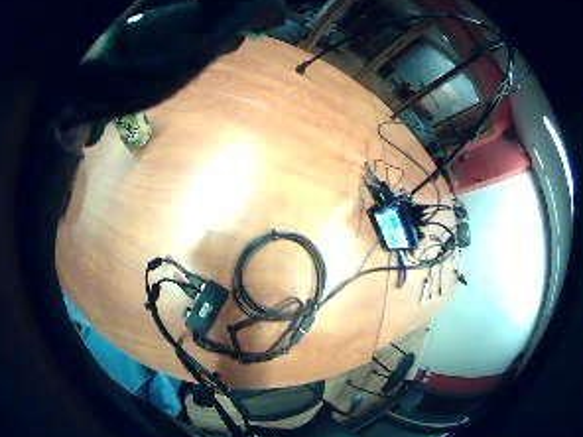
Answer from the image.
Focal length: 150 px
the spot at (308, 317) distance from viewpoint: 226 millimeters.
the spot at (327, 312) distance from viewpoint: 253 millimeters.
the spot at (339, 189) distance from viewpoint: 315 millimeters.
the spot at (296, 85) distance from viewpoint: 347 millimeters.
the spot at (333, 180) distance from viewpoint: 315 millimeters.
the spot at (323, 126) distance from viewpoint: 343 millimeters.
